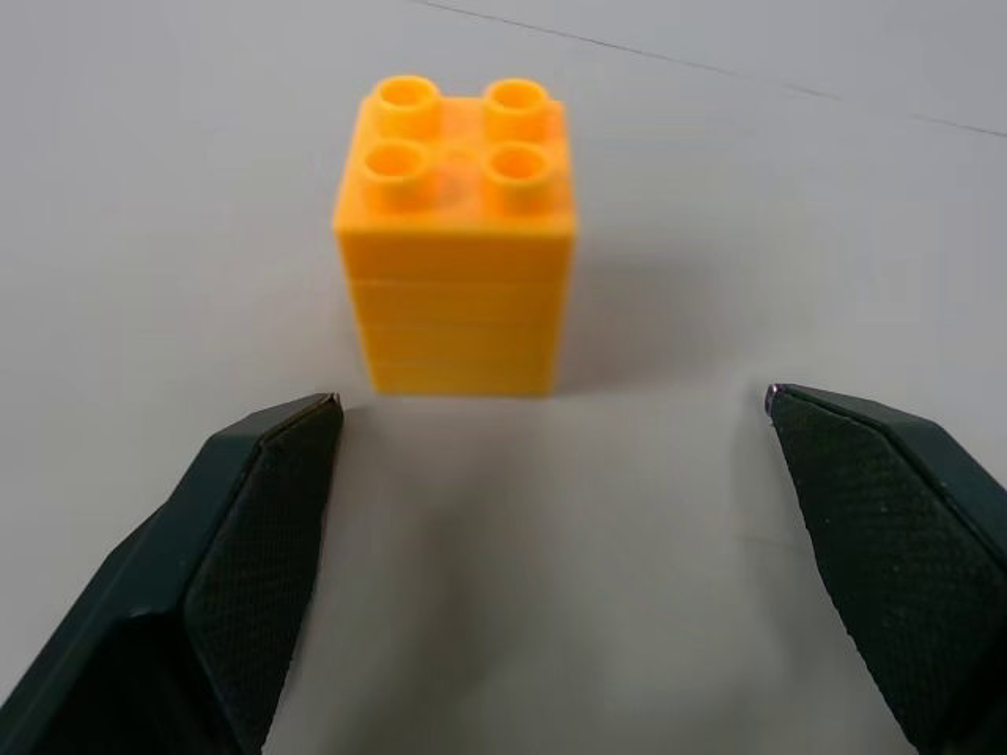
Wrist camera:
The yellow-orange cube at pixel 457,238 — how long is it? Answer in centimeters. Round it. Roughly 5 centimeters.
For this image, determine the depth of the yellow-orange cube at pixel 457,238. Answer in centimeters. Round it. Roughly 8 centimeters from the viewpoint.
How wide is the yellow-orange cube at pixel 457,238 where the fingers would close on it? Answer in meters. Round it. Probably around 0.03 meters.
